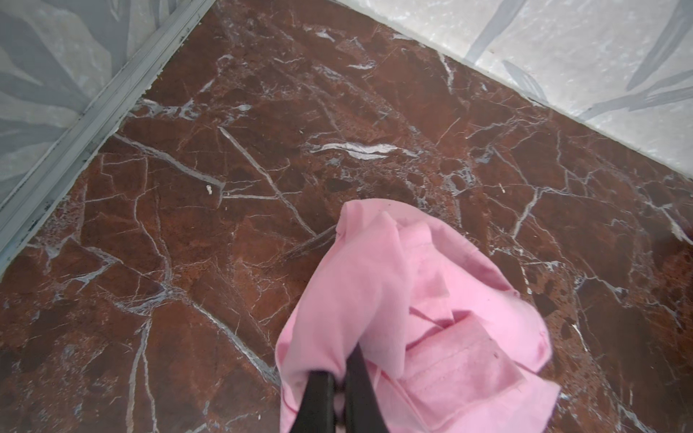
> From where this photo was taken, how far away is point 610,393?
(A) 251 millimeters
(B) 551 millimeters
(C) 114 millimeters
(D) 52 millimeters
A
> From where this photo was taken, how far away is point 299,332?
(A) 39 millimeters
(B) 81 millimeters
B
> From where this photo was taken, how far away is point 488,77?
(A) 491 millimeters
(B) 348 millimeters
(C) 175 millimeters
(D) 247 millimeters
B
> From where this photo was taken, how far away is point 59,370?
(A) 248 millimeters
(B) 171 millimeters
B
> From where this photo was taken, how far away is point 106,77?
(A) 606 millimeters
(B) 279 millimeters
B
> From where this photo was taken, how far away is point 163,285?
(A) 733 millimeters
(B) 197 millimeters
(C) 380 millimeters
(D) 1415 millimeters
B
